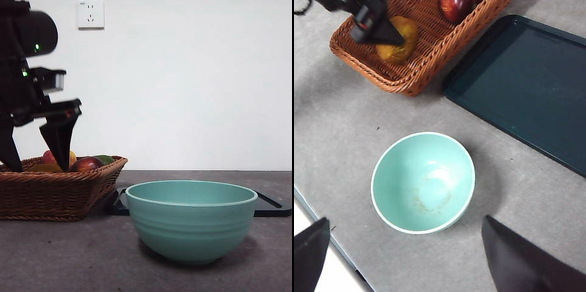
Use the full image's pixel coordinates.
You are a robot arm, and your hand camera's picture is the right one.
The straight-line distance between the gripper tips and the plate seen at [537, 85] is 32.9 centimeters.
Along the gripper's pointing direction, the bowl seen at [423, 183] lies ahead of the fingertips by 23.5 centimeters.
In the wrist view, the vertical jog that puts the tool tip in line with the golden fruit seen at [409, 38] is 7.7 centimeters up.
